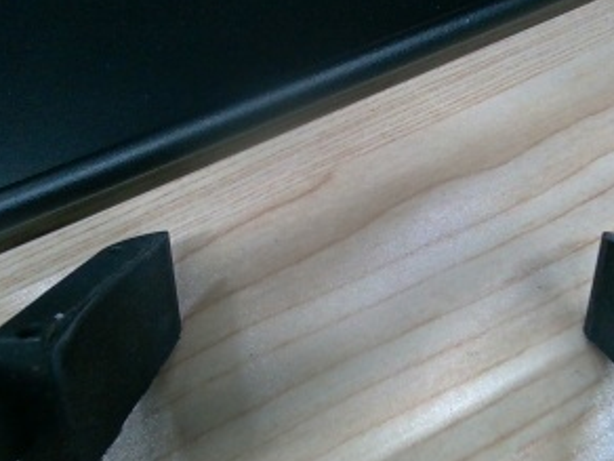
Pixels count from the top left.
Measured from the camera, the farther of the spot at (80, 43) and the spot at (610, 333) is the spot at (80, 43).
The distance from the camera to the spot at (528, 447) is 0.112 metres.
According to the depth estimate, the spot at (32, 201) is 0.127 metres from the camera.
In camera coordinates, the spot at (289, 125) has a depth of 0.151 metres.
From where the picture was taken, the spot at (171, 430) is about 0.118 metres away.
